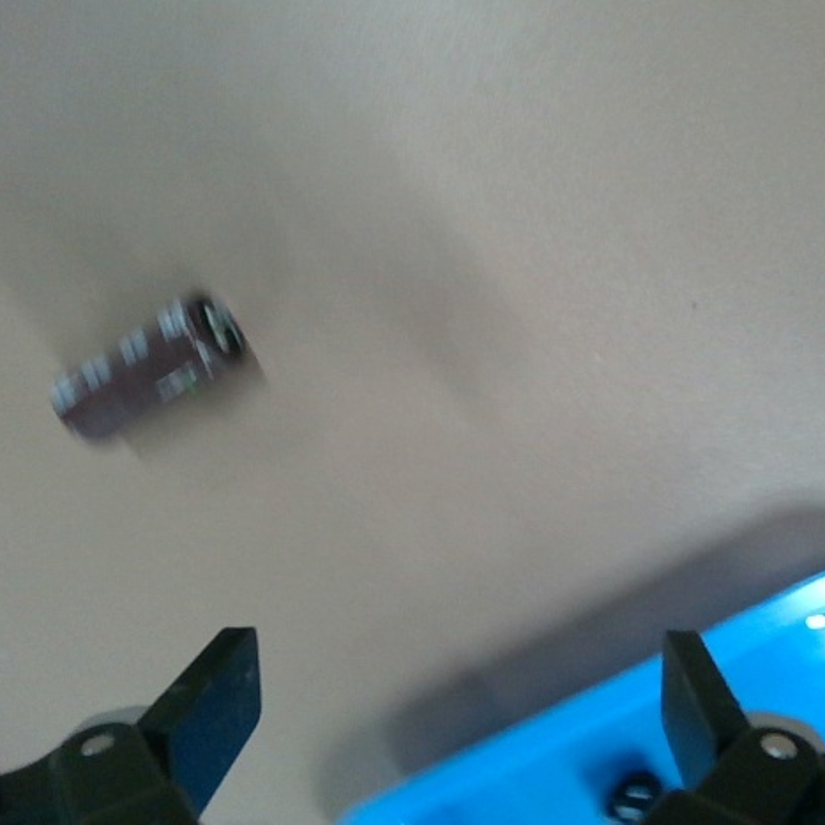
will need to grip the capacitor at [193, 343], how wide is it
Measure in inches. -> 1.0
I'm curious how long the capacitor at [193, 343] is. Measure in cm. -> 6.8
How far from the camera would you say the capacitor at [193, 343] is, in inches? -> 9.2
